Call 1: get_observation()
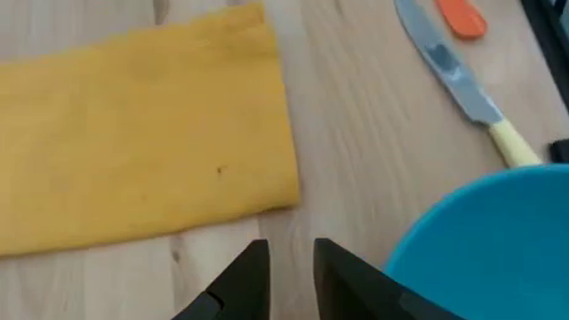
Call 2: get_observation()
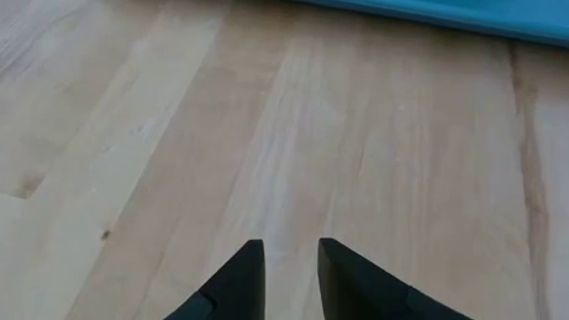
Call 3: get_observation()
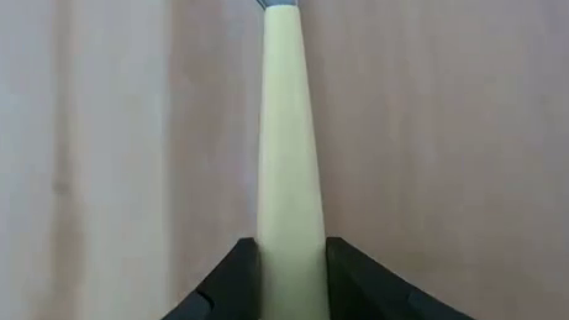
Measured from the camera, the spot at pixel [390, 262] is 120 millimeters away.
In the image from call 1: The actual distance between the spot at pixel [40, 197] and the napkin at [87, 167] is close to 29 millimeters.
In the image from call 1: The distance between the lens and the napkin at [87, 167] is 212 millimeters.
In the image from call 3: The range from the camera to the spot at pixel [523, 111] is 117 millimeters.
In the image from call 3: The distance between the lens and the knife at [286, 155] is 113 millimeters.
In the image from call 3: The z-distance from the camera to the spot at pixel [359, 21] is 130 millimeters.
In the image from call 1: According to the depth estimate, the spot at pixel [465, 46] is 259 millimeters from the camera.
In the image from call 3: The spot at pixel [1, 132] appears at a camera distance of 153 millimeters.
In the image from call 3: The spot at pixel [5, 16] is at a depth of 159 millimeters.
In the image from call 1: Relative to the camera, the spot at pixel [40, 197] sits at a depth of 205 millimeters.
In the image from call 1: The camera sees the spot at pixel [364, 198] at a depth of 222 millimeters.
